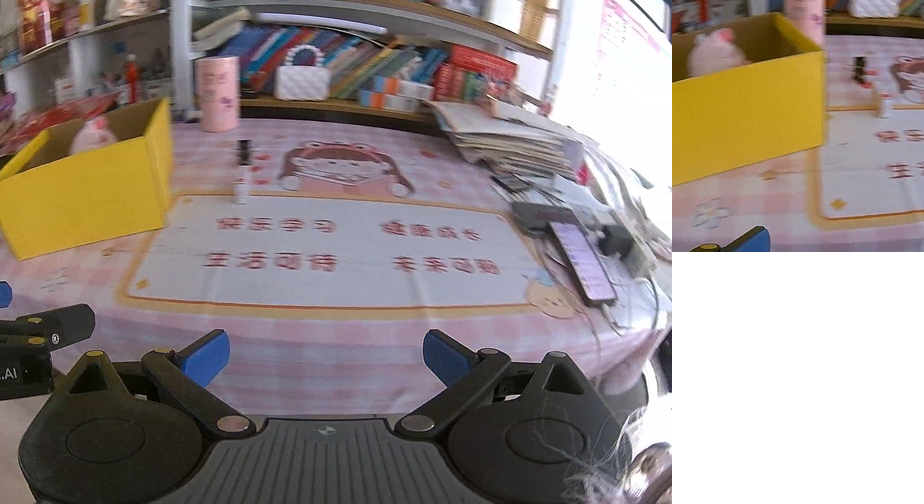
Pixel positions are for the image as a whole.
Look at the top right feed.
Quick one: the yellow box at (716, 109) or the pink plush at (716, 58), which is farther out from the camera? Answer: pink plush
How far is point (885, 131) from me, looking through this camera in inches? Round it. Leave out the unit. Answer: 15
depth from camera for point (904, 211)
(Unit: inches) Round it. Leave out the unit. Answer: 10
Find the distance between point (915, 5) and the camera. (Unit: inches) Round it. Leave out the unit. Answer: 29
From the camera, how far is point (742, 13) in inches? Round it. Leave out the unit. Answer: 34
At what distance from the camera does point (907, 179) appear in inches? Round it. Leave out the unit. Answer: 12
